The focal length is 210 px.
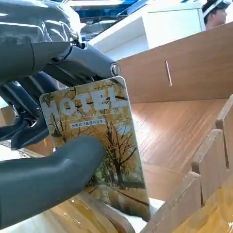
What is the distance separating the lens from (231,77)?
7.18 inches

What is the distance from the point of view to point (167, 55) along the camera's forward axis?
0.707 ft

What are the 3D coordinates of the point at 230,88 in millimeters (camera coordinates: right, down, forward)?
(98, -24, 187)

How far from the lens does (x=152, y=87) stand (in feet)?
0.800

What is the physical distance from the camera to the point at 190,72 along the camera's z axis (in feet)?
0.675

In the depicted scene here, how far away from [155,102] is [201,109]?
0.064m

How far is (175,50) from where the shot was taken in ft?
0.681

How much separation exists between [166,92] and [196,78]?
38mm

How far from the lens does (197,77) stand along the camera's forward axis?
0.663 ft

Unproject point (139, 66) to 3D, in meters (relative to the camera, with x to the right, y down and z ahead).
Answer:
(0.026, -0.058, 0.245)

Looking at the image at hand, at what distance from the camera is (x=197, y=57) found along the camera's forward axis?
19.5 centimetres

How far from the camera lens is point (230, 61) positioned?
178mm
